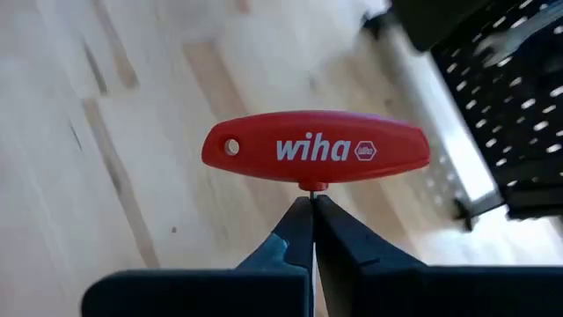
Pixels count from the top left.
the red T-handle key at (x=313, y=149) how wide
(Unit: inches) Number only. 1.0
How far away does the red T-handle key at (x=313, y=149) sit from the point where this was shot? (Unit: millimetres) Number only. 91
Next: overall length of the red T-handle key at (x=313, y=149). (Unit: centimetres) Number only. 7.4
